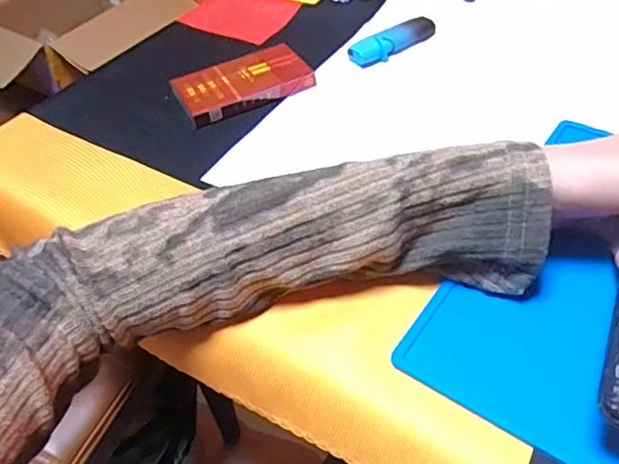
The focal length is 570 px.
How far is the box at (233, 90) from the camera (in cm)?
44.7
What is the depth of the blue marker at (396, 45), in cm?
47.4
